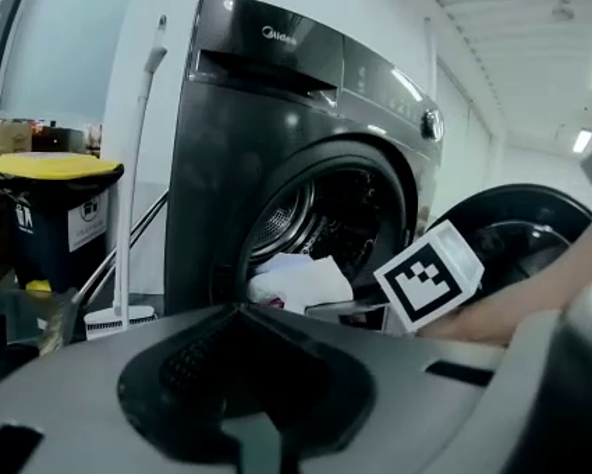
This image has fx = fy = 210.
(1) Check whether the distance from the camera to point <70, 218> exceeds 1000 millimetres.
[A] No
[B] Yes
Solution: A
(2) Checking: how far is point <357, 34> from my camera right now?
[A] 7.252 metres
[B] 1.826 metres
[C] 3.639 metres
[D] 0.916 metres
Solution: D
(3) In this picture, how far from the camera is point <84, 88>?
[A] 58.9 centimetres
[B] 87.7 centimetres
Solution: A
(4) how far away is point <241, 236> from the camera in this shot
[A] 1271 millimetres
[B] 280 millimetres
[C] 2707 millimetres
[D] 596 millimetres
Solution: B
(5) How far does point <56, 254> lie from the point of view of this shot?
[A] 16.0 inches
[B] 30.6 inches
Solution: A
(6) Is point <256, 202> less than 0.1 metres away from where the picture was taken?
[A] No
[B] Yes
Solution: A
